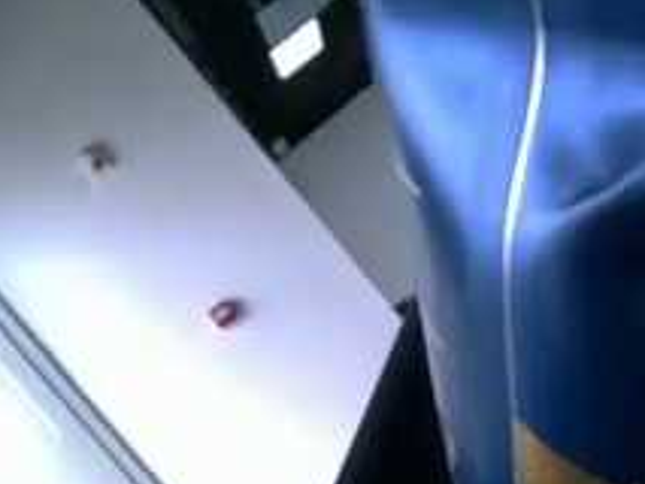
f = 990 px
which one is more distant the spot at (149, 183) or the spot at (525, 149)
A: the spot at (149, 183)
B: the spot at (525, 149)
A: the spot at (149, 183)
I need the actual distance from the spot at (525, 149) to the spot at (149, 270), not the on-screen one.
A: 1.76 metres
B: 0.92 metres
C: 6.41 metres
D: 3.36 metres
D: 3.36 metres
Length of the straight line joining the spot at (277, 243) and the spot at (149, 183)?
A: 0.96 metres
B: 0.65 metres
C: 0.44 metres
D: 1.42 metres
C: 0.44 metres
Find the distance between the spot at (295, 304) and the camera.
A: 14.14 metres
B: 3.40 metres
C: 6.93 metres
B: 3.40 metres
How far is the spot at (277, 243) from where the picture was taken?
A: 13.97 metres
B: 6.89 metres
C: 3.40 metres
D: 1.68 metres
C: 3.40 metres
